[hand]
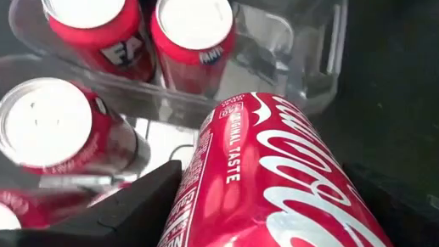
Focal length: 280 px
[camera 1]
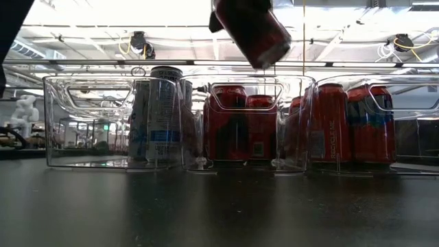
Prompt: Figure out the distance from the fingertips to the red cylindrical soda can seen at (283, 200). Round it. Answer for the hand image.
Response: 5 centimeters

